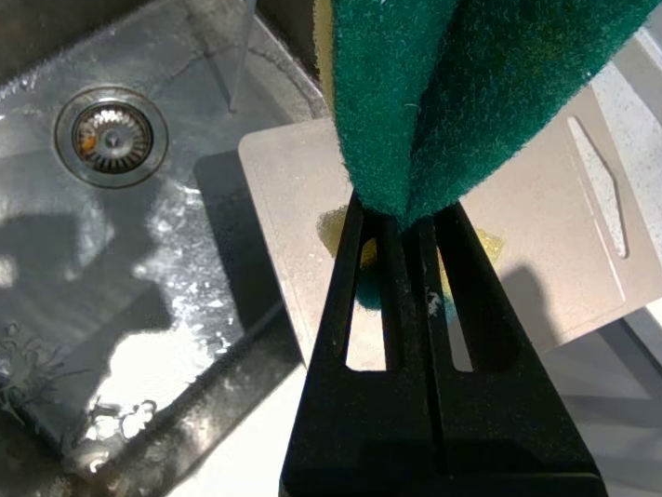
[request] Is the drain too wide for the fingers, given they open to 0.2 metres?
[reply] nope
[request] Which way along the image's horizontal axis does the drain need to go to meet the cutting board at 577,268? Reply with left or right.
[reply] right
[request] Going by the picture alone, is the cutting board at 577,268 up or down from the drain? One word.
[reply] down
